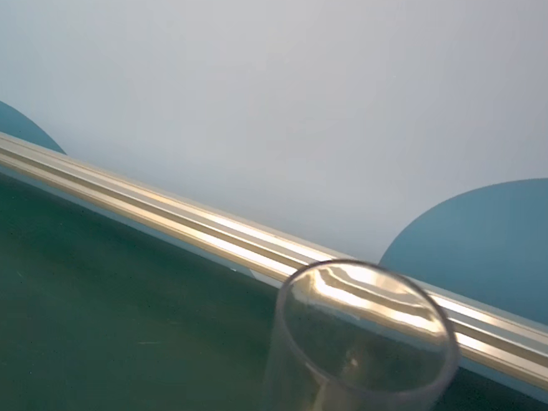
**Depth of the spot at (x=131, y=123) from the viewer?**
It's 458 millimetres away.

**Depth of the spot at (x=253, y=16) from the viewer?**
It's 359 millimetres away.

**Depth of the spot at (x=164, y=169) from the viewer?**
It's 470 millimetres away.

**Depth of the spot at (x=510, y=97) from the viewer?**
It's 329 millimetres away.

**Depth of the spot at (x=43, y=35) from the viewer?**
It's 448 millimetres away.

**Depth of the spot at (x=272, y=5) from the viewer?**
It's 350 millimetres away.

